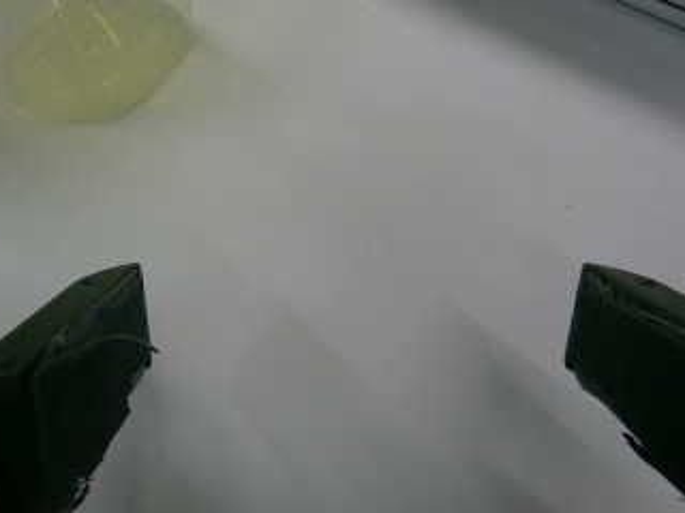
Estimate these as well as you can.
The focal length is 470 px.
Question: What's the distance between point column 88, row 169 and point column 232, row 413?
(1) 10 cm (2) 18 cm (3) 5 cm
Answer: 1

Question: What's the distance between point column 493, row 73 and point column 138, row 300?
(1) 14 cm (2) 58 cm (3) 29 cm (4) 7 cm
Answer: 1

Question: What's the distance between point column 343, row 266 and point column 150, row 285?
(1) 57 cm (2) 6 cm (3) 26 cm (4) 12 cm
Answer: 2

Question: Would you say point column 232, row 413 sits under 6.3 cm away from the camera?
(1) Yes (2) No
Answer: 2

